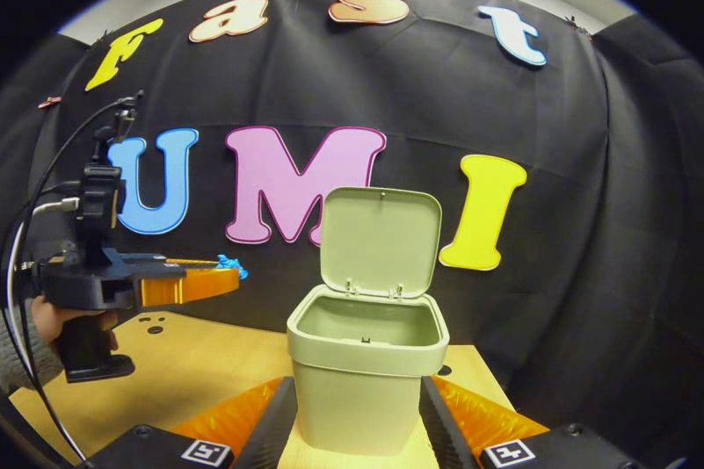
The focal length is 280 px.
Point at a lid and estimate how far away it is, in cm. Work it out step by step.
Position in the image: (380, 226)
Edges: (321, 236), (437, 247)
Apparent span = √((437 - 321)² + (247 - 236)²) = 117 px
Physical span ≈ 19.4 cm
Depth = focal length × physical span / apparent span = 280 × 19.4 / 117 = 46.4 cm
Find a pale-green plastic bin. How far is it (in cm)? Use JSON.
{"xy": [368, 331], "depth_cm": 52.8}
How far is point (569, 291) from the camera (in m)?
0.622
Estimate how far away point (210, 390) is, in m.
0.498
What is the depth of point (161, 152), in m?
0.517
